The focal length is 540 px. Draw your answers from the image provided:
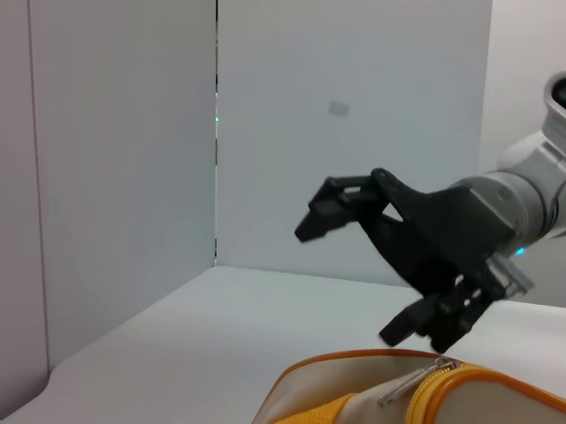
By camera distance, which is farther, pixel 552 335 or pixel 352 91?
pixel 352 91

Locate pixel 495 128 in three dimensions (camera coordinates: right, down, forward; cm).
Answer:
(64.9, -25.6, 161.5)

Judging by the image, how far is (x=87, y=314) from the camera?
59.5 centimetres

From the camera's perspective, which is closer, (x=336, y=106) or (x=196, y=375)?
(x=196, y=375)

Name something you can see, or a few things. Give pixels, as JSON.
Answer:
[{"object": "bag", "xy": [354, 397]}]

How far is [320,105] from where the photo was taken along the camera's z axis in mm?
830

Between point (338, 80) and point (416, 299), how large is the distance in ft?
1.129

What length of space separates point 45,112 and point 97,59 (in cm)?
10.0

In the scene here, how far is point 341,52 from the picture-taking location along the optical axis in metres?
0.809

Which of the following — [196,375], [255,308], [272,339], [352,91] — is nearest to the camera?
[196,375]

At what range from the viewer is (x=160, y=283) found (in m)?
0.744

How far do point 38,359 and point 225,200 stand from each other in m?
0.431

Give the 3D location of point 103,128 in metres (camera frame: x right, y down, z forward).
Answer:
(-0.192, -0.095, 0.597)

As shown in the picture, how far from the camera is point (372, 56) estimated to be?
0.798 meters

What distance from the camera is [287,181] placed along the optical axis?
86.4cm

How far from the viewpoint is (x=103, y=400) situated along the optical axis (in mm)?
492

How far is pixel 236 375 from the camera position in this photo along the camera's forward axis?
0.541m

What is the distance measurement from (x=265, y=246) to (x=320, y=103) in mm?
248
